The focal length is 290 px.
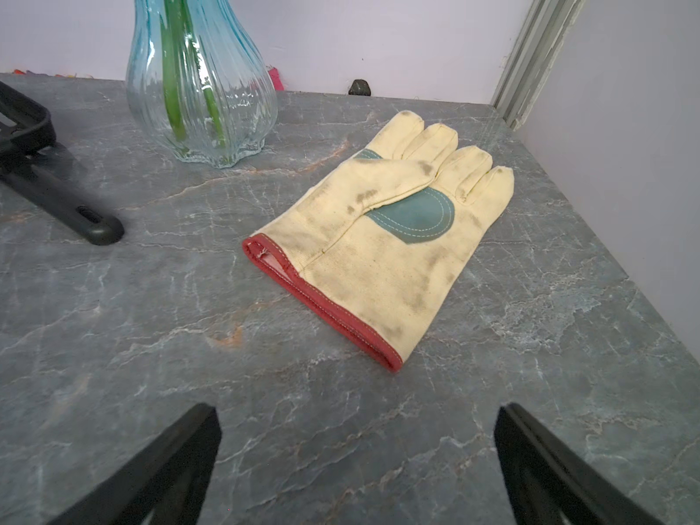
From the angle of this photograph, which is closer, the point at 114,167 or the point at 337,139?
the point at 114,167

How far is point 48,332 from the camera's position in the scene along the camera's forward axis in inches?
6.45

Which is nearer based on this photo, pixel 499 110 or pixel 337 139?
pixel 337 139

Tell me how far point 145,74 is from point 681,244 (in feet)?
1.439

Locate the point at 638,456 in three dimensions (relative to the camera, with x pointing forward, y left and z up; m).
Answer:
(0.156, -0.153, -0.096)

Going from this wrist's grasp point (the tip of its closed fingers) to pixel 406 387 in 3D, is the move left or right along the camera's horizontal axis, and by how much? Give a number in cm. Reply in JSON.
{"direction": "right", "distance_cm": 3.0}

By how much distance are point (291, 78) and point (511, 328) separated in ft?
1.201

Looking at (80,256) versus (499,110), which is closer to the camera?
(80,256)

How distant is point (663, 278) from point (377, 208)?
254 millimetres

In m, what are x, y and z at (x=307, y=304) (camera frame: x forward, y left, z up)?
(0.181, 0.026, -0.024)

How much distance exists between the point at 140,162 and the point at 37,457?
0.203 metres

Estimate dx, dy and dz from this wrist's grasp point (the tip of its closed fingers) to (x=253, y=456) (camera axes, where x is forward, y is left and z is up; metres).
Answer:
(0.044, 0.047, -0.036)

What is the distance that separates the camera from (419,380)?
166mm

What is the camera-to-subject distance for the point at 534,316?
198 mm

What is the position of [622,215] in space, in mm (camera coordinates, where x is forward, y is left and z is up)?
(289, -272, 44)

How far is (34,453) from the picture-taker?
0.438 feet

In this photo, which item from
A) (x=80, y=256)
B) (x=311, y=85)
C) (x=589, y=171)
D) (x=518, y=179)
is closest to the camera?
(x=80, y=256)

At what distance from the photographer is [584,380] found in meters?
0.177

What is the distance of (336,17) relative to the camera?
33.8 centimetres

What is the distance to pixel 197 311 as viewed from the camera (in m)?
0.179

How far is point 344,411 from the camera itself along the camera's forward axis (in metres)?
0.155

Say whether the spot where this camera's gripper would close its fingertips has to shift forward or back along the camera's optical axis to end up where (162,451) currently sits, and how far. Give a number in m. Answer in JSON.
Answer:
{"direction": "back", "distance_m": 0.021}

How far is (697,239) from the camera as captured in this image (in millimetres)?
234

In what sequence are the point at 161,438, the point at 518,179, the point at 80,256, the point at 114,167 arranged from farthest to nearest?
the point at 518,179
the point at 114,167
the point at 80,256
the point at 161,438

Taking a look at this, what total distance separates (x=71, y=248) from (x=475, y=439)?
270mm

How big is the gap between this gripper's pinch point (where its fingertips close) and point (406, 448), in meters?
0.069

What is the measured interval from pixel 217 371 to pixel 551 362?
7.74 inches
